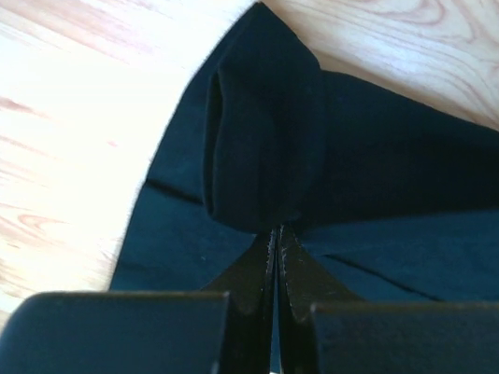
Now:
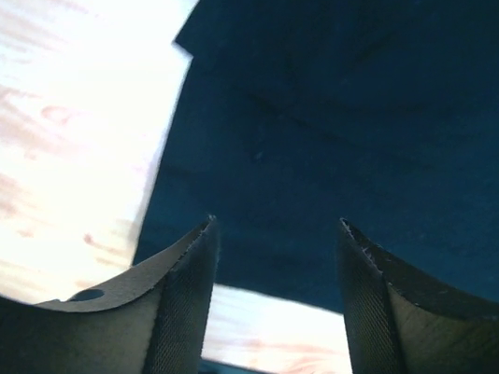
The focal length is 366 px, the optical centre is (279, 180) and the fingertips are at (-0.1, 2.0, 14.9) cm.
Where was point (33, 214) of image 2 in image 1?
[18, 283]
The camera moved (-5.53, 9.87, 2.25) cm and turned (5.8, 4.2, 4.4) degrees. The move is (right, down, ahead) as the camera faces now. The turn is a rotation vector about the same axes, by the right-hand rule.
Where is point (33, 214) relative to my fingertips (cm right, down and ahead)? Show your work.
Same point in image 1: (18, 283)
Lens distortion: small
Without the rotation = (18, 283) rotated by (-5.8, -4.2, -4.4) degrees = (-25, 355)
Parallax in y = 355 - 214 = 141 px
Pixels from centre = 355 - 180 = 175 px
Depth = (focal length * move down - pixels from centre * move ahead) / parallax = (366 * 9.87 - 175 * 2.25) / 141 = (3612.42 - 393.75) / 141 = 3218.67 / 141 = 22.8 cm
Right of the camera: about -15.6 cm
Down from the camera: about 2.2 cm
From the fingertips = (right, down, depth) - fingertips = (-15.6, 2.2, 22.8) - (-0.1, 2.0, 14.9) = (-15.5, 0.2, 7.9) cm
Between the fingers? no
